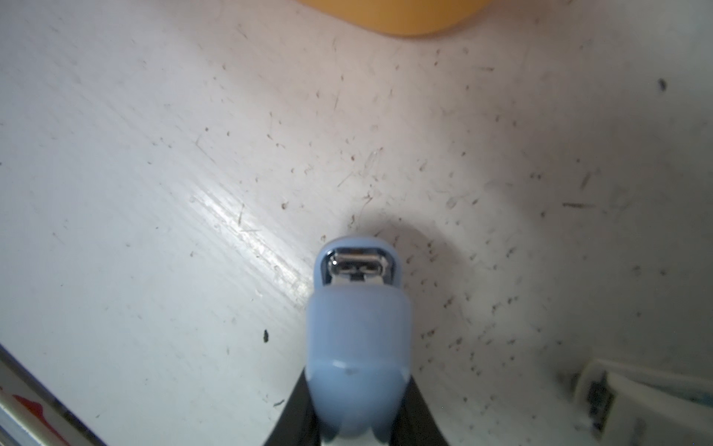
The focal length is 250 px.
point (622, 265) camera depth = 93 millimeters.
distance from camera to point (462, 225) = 95 millimeters.
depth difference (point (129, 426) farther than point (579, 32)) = 24 millimeters.
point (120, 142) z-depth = 99 millimeters.
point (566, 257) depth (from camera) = 94 millimeters.
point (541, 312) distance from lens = 96 millimeters.
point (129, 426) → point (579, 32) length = 232 millimeters.
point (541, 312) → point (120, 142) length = 176 millimeters.
